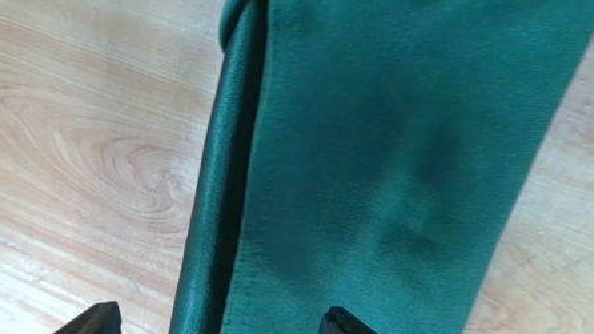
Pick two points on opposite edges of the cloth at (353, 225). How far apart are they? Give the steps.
True size ≈ 9.0 cm
Edges: (204, 158), (480, 282)
Size in pixels = sqrt((480 - 204)^2 + (282 - 158)^2) = 303 px
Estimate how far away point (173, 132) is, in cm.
18.2
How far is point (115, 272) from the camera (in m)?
0.213
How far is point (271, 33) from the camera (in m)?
0.146
